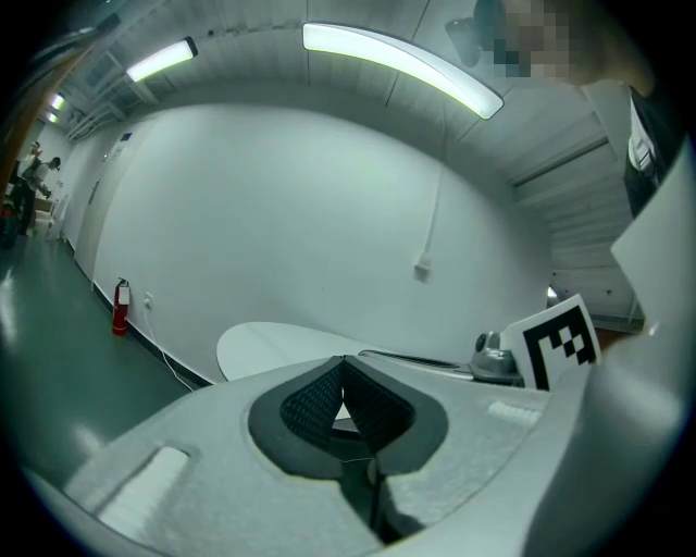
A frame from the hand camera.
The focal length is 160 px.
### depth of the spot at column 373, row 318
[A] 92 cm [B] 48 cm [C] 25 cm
A

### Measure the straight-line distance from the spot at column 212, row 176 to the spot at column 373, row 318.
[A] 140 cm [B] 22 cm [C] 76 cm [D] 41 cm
A

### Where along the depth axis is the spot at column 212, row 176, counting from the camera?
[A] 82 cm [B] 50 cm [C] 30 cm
A

